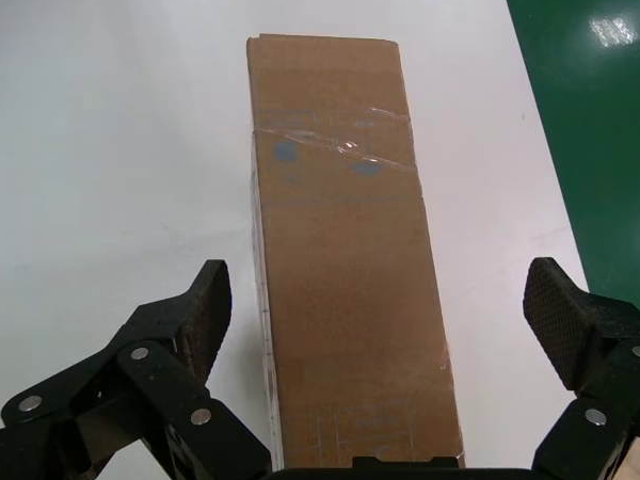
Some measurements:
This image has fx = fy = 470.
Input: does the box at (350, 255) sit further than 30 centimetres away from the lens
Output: no
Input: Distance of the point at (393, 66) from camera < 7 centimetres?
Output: no
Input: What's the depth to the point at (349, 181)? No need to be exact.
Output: About 15 centimetres.
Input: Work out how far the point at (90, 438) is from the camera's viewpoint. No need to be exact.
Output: About 9 centimetres.
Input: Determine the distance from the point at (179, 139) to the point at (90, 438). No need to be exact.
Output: ~27 centimetres
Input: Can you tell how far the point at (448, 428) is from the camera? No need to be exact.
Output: Roughly 13 centimetres from the viewpoint.
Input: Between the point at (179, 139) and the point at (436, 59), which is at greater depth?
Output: The more distant is the point at (436, 59).
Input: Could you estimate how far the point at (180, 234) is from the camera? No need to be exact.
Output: 32 centimetres.
